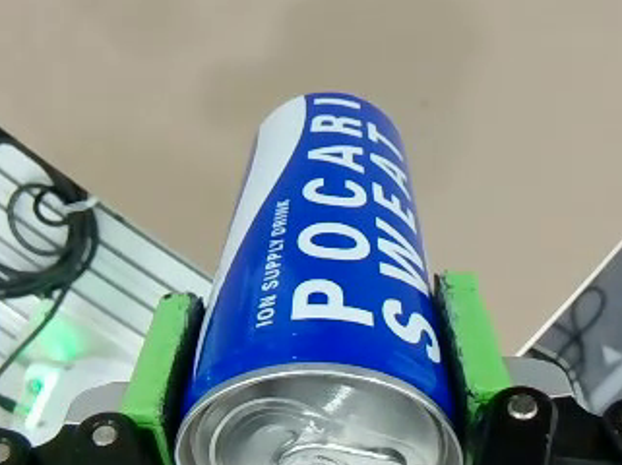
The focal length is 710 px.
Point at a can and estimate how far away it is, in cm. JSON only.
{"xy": [318, 448], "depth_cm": 10.9}
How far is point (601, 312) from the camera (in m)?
1.532
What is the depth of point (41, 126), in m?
0.431
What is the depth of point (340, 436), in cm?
11.0
